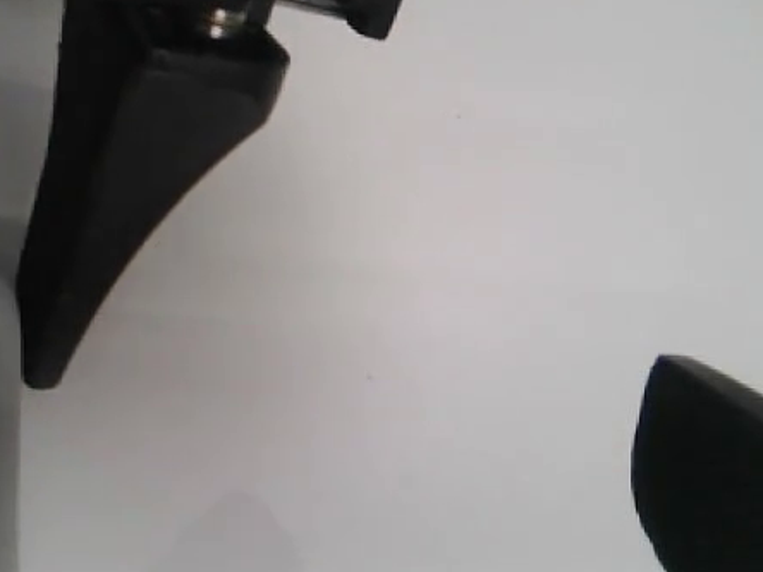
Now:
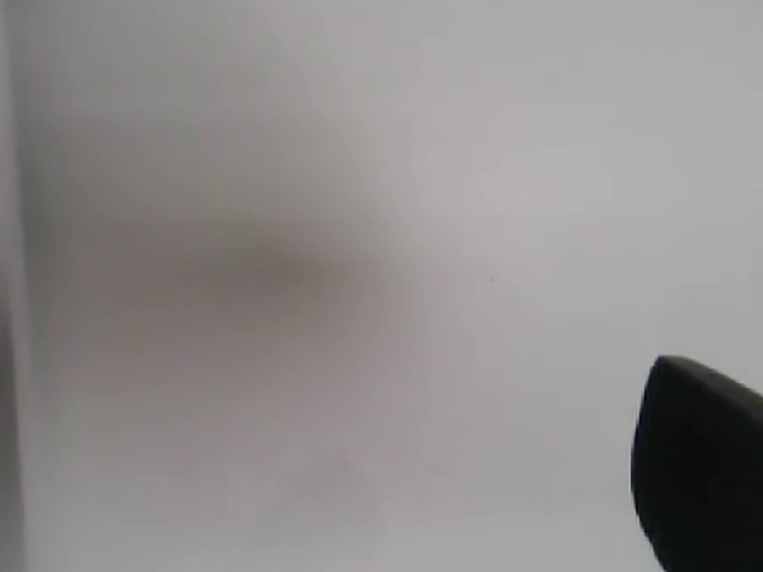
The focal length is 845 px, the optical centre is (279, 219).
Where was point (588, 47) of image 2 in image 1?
hidden
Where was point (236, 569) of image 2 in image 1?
out of view
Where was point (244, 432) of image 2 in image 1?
out of view
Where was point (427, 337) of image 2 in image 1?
out of view
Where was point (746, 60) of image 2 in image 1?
out of view
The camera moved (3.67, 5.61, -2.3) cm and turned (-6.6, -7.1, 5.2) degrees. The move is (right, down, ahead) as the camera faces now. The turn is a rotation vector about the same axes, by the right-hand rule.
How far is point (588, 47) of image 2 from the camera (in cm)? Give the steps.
Match in image 1: hidden, so can't triangulate
Estimated depth ≈ 20.3 cm
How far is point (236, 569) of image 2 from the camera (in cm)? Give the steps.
Match in image 1: out of view, so can't triangulate
Estimated depth ≈ 16.3 cm
